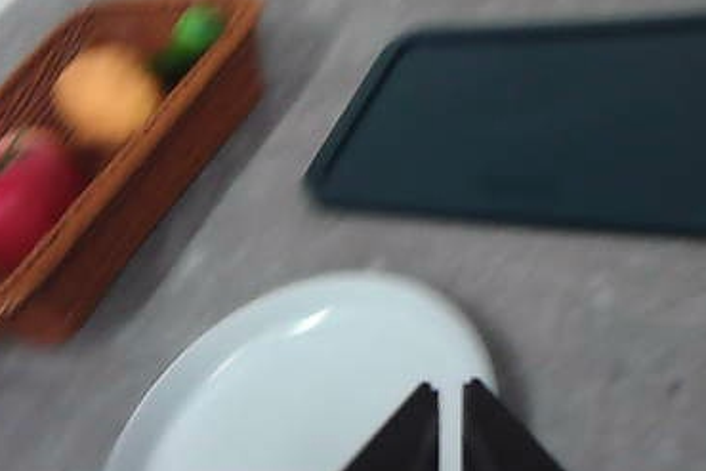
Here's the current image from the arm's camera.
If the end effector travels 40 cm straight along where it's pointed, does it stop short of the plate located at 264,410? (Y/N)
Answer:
N
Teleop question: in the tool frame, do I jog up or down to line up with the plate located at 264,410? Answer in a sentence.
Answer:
To aim directly at the plate located at 264,410, the end effector must shift, in its own frame, down.
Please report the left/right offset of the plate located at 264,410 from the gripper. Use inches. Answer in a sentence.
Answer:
Taken left-right from the claw, the plate located at 264,410 is located 3.4 in to the left.
